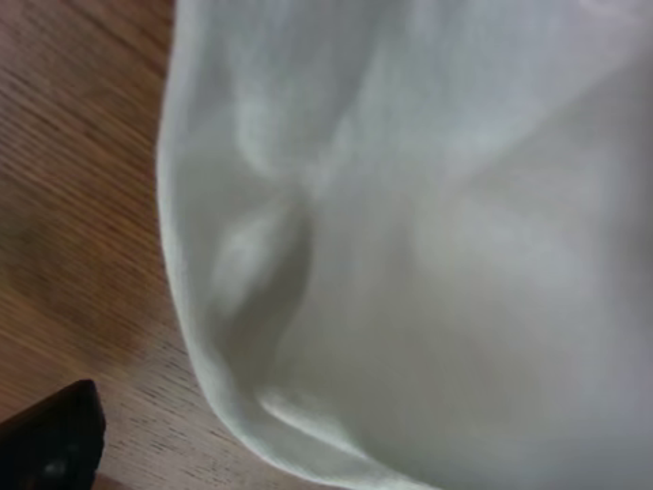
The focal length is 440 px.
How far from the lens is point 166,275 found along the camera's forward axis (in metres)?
0.09

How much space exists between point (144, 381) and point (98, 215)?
0.04m

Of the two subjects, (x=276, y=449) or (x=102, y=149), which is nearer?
(x=102, y=149)

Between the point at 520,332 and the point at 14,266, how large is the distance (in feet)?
0.33

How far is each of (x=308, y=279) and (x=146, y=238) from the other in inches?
1.21

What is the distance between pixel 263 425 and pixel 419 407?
38 millimetres

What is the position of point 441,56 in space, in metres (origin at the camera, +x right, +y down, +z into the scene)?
(0.016, -0.027, 0.063)

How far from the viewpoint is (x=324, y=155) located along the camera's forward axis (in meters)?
0.07

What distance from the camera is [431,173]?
0.07 m

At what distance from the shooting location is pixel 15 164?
0.237 feet

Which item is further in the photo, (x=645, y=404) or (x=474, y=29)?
(x=645, y=404)

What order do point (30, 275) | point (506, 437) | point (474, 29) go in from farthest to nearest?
point (506, 437) > point (30, 275) > point (474, 29)

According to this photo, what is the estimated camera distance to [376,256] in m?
0.08

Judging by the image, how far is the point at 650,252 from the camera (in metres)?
0.08

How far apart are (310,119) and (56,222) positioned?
50 mm

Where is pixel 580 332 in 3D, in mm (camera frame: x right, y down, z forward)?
(52, 18, 91)

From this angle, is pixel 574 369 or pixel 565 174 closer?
pixel 565 174

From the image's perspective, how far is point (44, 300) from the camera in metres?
0.09

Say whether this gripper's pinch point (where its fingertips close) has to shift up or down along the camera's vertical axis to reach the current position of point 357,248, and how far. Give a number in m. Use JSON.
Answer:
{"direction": "up", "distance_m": 0.033}

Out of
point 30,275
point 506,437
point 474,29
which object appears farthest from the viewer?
point 506,437

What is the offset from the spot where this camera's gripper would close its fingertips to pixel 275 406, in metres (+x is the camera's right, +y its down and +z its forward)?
(-0.010, 0.004, 0.009)

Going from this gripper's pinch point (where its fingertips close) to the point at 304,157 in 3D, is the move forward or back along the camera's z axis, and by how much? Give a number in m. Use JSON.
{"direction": "back", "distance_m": 0.025}

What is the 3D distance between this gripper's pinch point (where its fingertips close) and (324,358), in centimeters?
1.0

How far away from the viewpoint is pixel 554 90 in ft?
0.21

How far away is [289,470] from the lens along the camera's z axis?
116 mm

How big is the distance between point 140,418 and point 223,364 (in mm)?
33

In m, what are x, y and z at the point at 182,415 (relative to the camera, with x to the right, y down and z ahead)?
(-0.036, 0.043, 0.109)
